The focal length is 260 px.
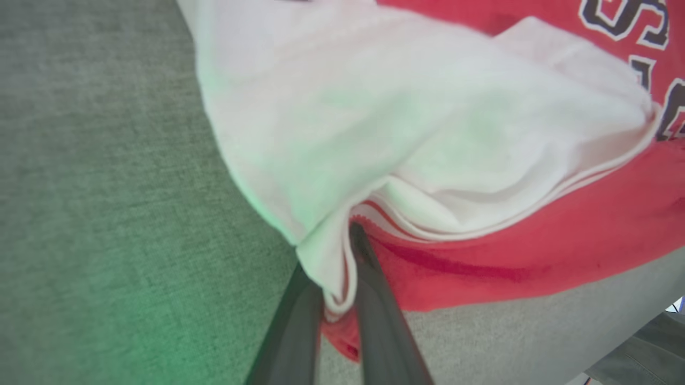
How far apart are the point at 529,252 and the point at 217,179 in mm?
141

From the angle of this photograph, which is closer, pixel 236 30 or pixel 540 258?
pixel 236 30

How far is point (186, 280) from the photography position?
0.244 feet

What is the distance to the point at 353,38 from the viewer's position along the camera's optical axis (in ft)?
0.233

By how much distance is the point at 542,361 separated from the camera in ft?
0.572

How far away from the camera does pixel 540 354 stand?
170 mm

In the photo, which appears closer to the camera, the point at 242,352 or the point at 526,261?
the point at 242,352

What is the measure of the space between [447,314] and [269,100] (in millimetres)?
113

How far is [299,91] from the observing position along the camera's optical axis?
0.071m

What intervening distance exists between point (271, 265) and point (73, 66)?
2.72 inches

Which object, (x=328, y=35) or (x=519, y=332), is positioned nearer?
(x=328, y=35)

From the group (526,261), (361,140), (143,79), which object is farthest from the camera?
(526,261)

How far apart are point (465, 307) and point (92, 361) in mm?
139

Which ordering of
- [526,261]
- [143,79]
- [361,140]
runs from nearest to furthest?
[143,79], [361,140], [526,261]

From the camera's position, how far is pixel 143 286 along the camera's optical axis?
0.071m

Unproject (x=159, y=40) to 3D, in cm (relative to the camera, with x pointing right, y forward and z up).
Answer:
(-4.4, 6.0, 3.9)

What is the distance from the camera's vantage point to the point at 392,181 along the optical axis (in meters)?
0.088

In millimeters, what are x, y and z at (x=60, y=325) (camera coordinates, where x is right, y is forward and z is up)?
(-78, 66, -34)

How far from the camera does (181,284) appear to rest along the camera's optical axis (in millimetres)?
74

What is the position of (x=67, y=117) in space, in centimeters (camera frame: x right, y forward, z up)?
(-6.4, 5.7, 2.0)

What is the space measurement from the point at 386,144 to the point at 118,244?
3.17 inches

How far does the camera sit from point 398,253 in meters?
0.101
